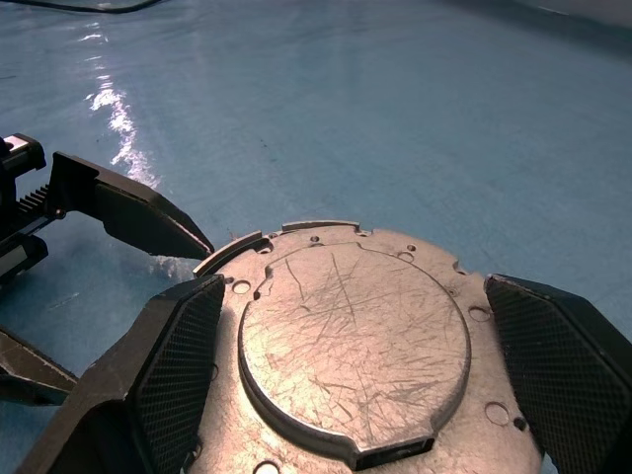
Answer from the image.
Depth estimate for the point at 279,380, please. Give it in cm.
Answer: 8.3 centimetres.
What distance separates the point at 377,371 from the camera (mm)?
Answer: 85 millimetres.
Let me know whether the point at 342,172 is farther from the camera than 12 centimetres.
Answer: Yes.
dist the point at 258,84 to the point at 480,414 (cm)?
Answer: 30.8 centimetres.
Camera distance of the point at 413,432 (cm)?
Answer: 7.6 centimetres.
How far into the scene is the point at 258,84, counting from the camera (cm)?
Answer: 32.8 centimetres.
